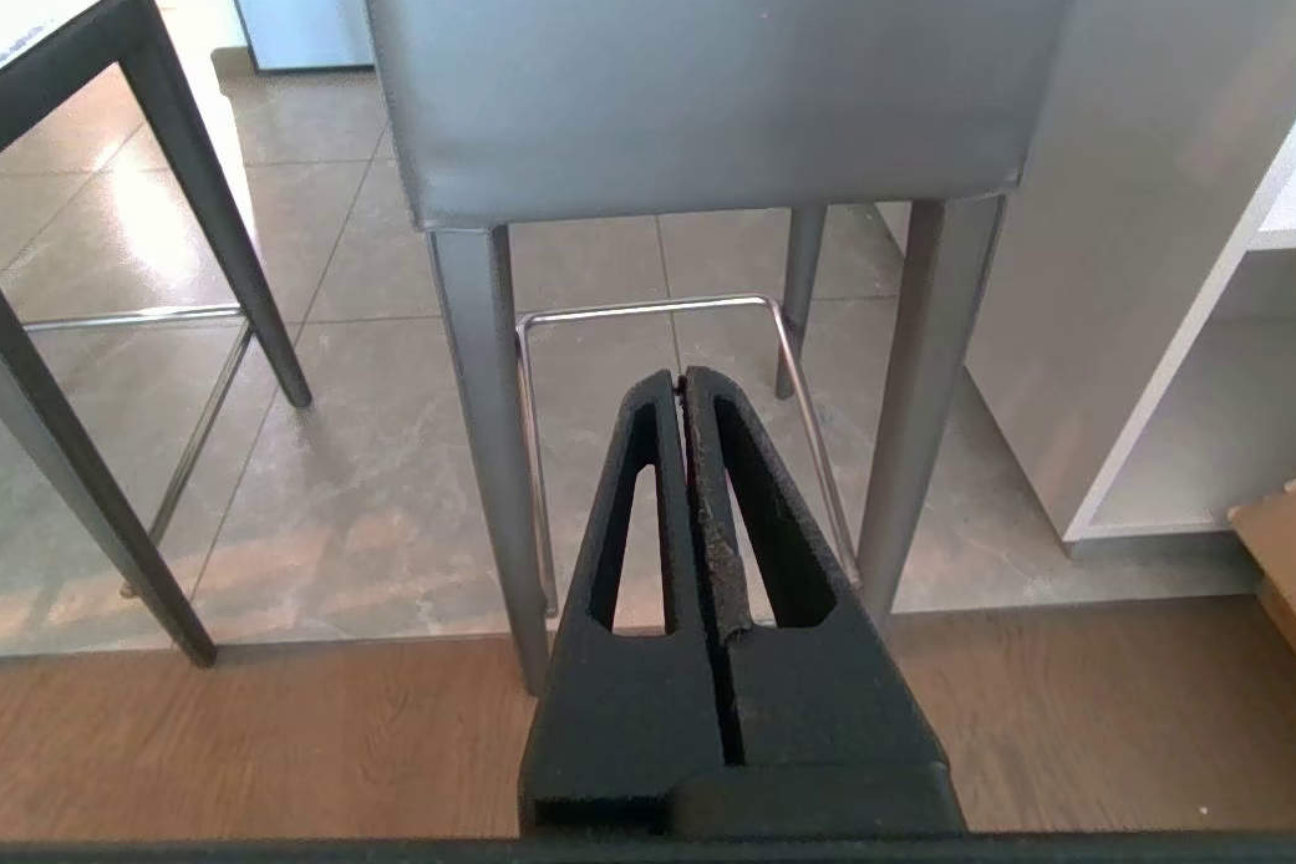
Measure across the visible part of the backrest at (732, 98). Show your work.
Physical span: about 37.1 cm
Edge pixels: (386, 98), (1042, 98)
Span in the image = 1042 - 386 = 656 px
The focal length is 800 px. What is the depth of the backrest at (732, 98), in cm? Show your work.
Distance from the camera = focal length * physical span / span in the image = 800 * 37.1 / 656 = 45.2 cm
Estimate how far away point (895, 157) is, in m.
0.475
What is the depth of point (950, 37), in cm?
42.8
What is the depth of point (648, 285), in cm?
138.8
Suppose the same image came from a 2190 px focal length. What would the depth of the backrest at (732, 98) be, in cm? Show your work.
Distance from the camera = focal length * physical span / span in the image = 2190 * 37.1 / 656 = 123.9 cm
